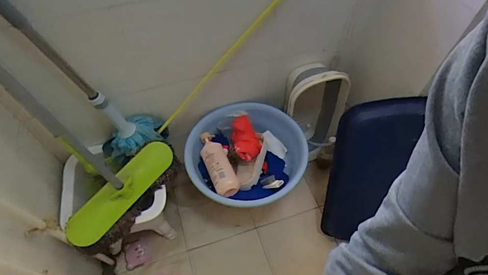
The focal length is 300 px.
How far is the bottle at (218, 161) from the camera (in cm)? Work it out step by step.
Opposite edges: (204, 132), (231, 196)
Real span ≈ 25.1 cm
Apparent span = √((231 - 204)² + (196 - 132)²) = 69 px
Distance = focal length · real span / apparent span = 300 · 25.1 / 69 = 109.1 cm
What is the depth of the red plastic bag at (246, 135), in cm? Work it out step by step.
Opposite edges: (236, 117), (252, 159)
Real span ≈ 17.5 cm
Apparent span = √((252 - 236)² + (159 - 117)²) = 45 px
Distance = focal length · real span / apparent span = 300 · 17.5 / 45 = 116.7 cm
